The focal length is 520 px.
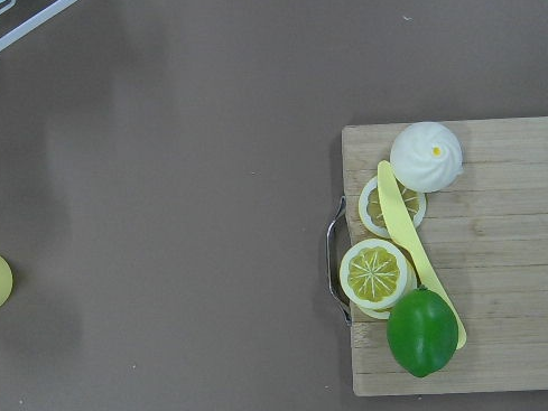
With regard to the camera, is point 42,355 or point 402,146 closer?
point 402,146

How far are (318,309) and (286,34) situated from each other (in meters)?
0.254

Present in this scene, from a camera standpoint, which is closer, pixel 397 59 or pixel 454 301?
pixel 454 301

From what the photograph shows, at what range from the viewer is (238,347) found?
1.536ft

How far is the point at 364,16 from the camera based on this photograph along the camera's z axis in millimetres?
486

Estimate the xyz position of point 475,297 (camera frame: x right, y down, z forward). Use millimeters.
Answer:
(176, 80, 454)

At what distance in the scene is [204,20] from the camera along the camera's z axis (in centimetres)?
48.8

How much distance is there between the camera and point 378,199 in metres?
0.454

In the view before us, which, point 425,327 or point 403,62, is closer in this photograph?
point 425,327

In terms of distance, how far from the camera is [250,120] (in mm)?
481

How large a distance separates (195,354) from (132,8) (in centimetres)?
32.4

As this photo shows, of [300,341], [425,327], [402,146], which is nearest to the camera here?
[425,327]

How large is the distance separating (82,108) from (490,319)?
16.25 inches

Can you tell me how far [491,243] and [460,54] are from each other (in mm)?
175

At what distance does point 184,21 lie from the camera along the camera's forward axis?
19.21 inches

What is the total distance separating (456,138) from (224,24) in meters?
0.232

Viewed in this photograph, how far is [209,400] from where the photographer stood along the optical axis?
1.527 feet

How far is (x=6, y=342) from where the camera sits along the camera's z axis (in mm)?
471

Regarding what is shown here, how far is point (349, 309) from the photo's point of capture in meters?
0.462

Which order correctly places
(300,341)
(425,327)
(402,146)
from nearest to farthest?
1. (425,327)
2. (402,146)
3. (300,341)

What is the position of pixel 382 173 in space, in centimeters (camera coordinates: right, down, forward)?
(9.4, -2.8, 45.3)

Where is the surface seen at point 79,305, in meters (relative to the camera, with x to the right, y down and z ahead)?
(-0.178, 0.091, 0.472)

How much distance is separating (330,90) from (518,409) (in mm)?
335
